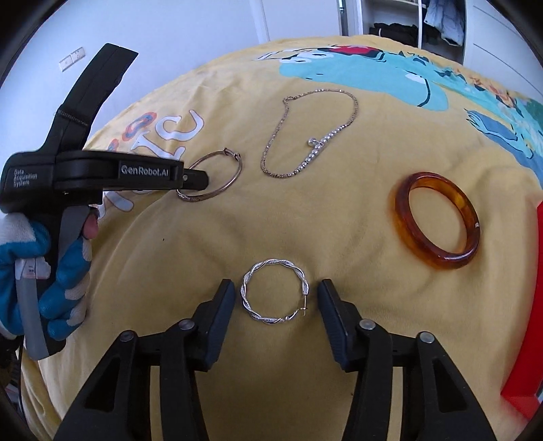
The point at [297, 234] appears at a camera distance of 12.5 centimeters.
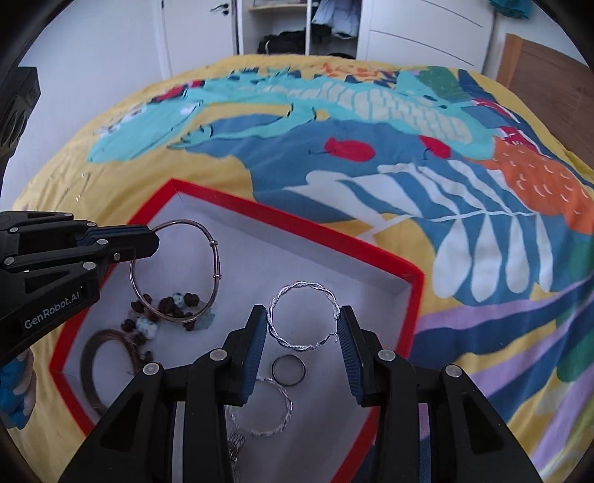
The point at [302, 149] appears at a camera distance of 24.7 centimeters.
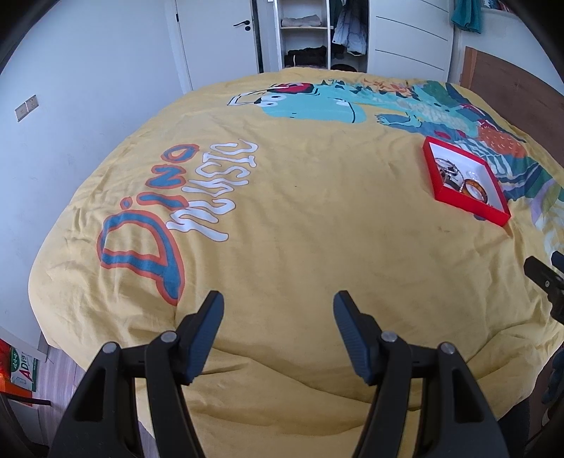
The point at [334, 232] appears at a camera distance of 28.8 centimeters.
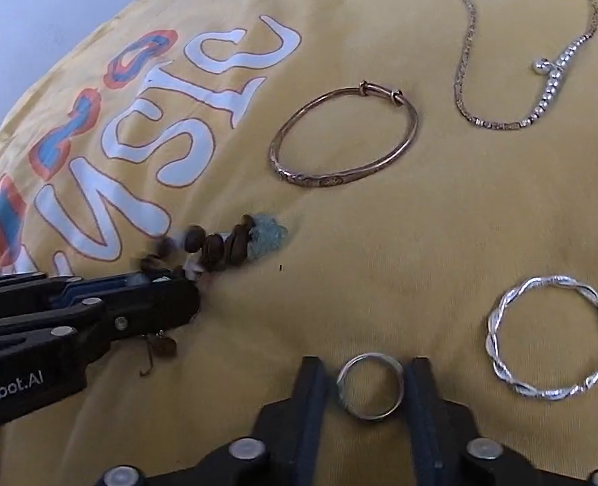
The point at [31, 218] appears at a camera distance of 22.2 centimeters.
